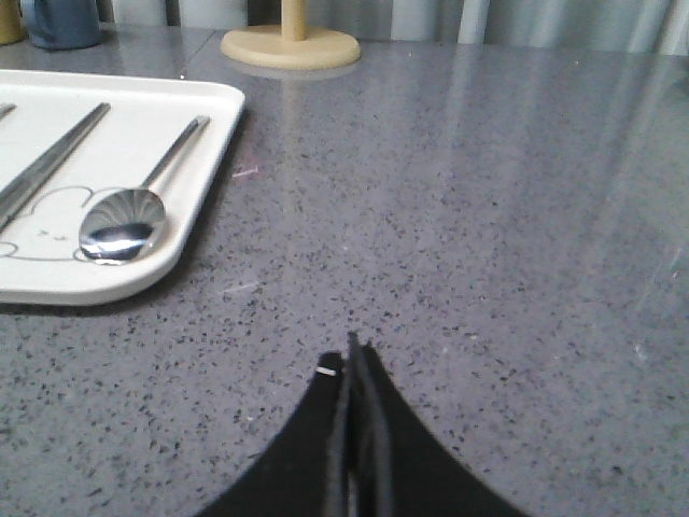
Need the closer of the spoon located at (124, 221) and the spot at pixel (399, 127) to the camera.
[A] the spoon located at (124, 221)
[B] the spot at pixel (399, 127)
A
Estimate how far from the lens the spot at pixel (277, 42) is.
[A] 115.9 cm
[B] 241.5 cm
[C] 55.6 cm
C
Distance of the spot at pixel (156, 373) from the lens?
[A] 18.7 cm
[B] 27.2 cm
A
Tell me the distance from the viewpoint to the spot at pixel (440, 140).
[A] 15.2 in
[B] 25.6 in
A
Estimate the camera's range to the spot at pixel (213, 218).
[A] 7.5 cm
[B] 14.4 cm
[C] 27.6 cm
C
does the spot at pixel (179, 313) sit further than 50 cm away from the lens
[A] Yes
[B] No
B
